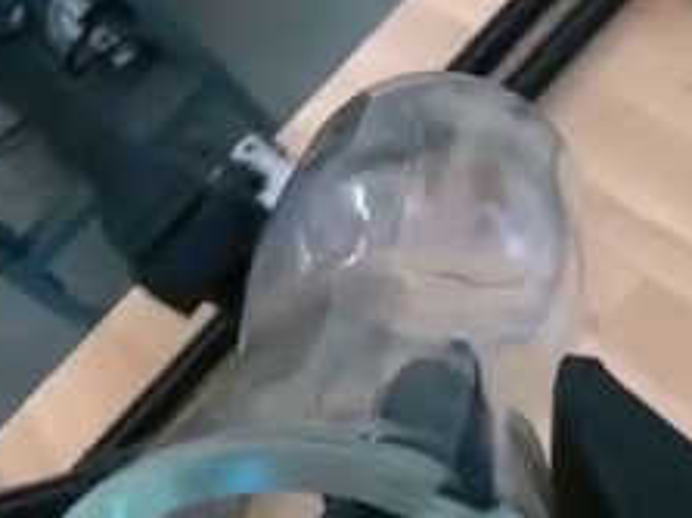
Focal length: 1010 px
<question>Depth estimate for the spot at [650, 175], please. Answer in centimeters. Just the number.</question>
<answer>63.5</answer>
<question>From where this photo was taken, how far away is the spot at [612, 500] (centimeters)? Just the number.</question>
<answer>7.4</answer>
<question>Work out whether the spot at [314, 379] or the spot at [684, 119] is the more distant one.</question>
<answer>spot at [684, 119]</answer>
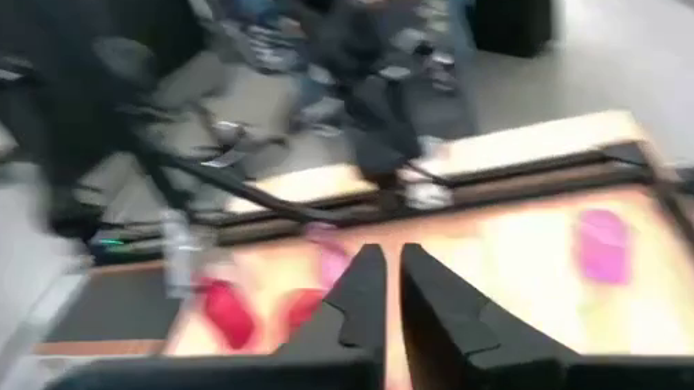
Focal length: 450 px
<question>Depth estimate for the spot at [533, 354], please. Answer in centimeters. Just the number.</question>
<answer>5.9</answer>
<question>From where this photo was taken, how far away is the spot at [606, 245] (centimeters)? Just the number.</question>
<answer>51.1</answer>
<question>Work out whether the spot at [190, 316] or the spot at [369, 342] is the more distant one.</question>
<answer>spot at [190, 316]</answer>
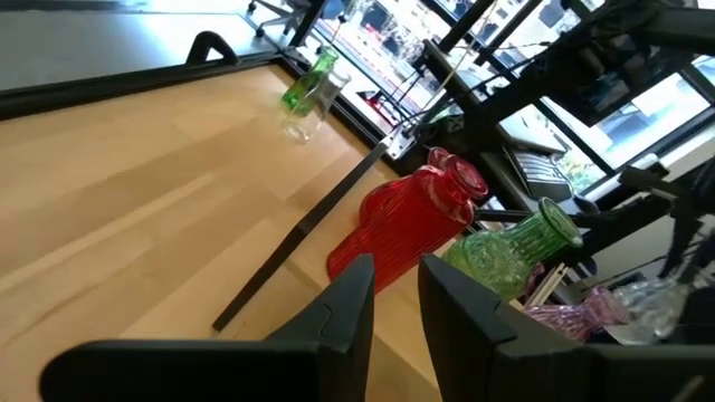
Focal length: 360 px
<question>Depth estimate for the spot at [486, 254], please. Answer in centimeters. Just the number.</question>
<answer>30.9</answer>
<question>From where this photo was taken, how far away is the spot at [610, 163] (centimeters)? Just the number.</question>
<answer>332.7</answer>
<question>Work out whether the spot at [184, 166] or the spot at [612, 303] is the more distant one.</question>
<answer>spot at [184, 166]</answer>
